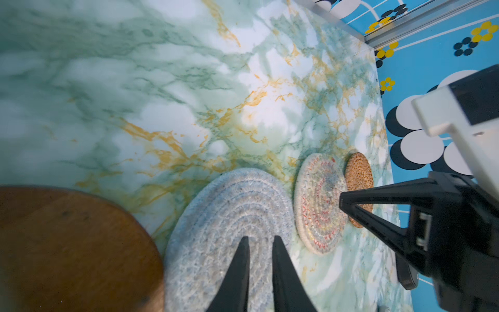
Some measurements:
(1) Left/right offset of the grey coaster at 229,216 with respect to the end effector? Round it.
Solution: 2 cm left
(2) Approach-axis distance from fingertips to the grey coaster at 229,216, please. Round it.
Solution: 2 cm
